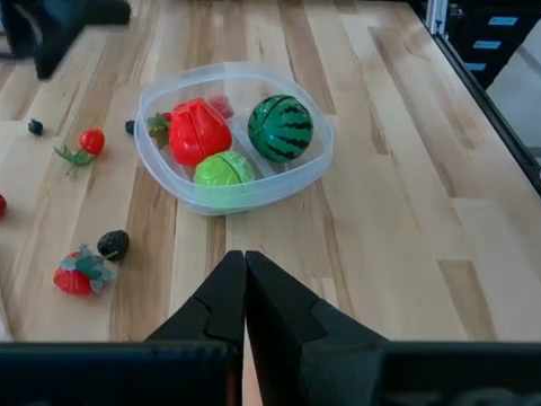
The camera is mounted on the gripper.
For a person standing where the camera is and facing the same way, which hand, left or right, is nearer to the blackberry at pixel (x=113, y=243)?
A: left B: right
A
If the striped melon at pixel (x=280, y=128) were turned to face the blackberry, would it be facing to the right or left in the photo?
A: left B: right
A
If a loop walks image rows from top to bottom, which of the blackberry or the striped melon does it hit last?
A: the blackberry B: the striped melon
A
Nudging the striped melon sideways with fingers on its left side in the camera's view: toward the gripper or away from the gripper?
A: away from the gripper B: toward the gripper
A
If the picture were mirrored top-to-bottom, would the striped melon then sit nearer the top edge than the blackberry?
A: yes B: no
B
